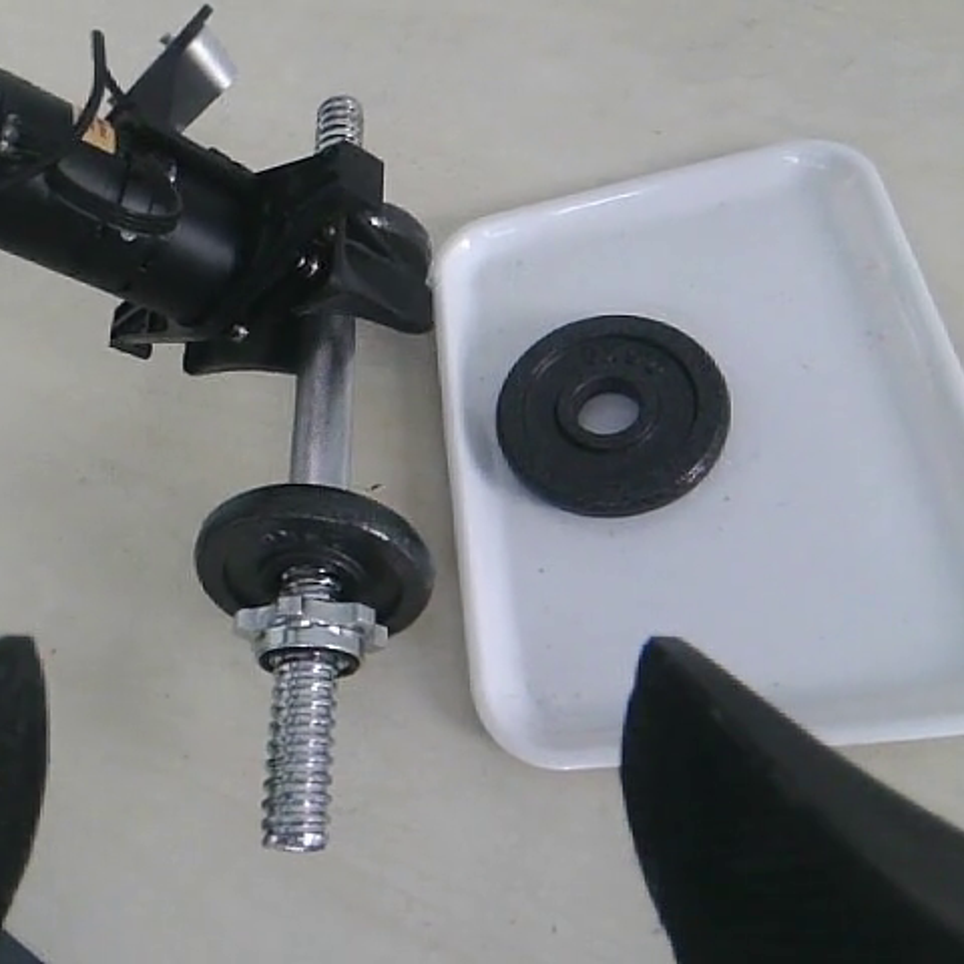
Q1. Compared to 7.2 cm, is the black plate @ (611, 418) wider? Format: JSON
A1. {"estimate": true}

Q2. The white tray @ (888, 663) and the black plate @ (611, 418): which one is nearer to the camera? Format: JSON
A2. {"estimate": "white tray"}

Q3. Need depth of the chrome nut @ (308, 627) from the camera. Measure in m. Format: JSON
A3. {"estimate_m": 0.285}

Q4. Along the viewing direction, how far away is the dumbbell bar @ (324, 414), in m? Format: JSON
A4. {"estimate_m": 0.340}

